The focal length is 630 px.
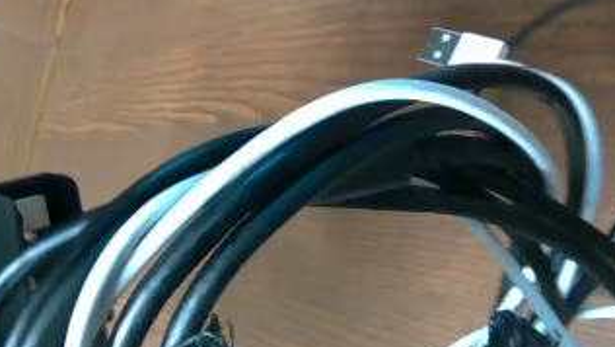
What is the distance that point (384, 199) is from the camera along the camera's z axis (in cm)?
12.7

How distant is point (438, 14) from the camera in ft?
1.255

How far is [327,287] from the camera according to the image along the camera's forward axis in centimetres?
40.7

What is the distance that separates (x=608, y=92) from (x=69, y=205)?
0.243 m

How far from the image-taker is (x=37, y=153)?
851 millimetres

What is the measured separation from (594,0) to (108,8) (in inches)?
24.72

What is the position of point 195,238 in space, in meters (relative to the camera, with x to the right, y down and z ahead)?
(-0.020, 0.012, 0.117)

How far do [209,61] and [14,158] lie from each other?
0.419 meters

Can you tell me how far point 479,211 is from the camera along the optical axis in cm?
12.7

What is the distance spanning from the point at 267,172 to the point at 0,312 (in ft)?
0.196

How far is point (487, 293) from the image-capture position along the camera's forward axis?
32.1 centimetres

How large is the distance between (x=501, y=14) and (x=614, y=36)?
0.226 ft

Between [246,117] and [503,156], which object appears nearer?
[503,156]

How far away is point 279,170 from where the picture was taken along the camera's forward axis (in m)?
0.119

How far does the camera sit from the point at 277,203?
4.66 inches

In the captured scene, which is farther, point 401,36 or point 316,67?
point 316,67

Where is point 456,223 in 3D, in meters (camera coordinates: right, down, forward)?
(0.082, 0.027, 0.343)

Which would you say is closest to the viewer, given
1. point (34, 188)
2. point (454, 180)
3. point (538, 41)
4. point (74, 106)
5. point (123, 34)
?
point (454, 180)

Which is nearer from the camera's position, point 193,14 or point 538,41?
point 538,41

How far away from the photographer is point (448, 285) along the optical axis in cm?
34.0

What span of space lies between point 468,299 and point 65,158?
1.943 ft

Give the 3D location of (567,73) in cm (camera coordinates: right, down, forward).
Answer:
(13.2, -5.1, 31.1)

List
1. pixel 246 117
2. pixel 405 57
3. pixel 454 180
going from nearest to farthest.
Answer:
pixel 454 180
pixel 405 57
pixel 246 117
